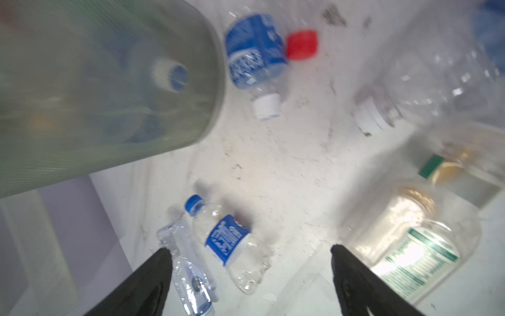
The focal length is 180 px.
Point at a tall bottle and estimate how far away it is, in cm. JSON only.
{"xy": [253, 40], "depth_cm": 17.0}
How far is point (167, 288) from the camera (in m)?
0.092
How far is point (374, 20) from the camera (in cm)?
16.8
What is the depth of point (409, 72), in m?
0.162
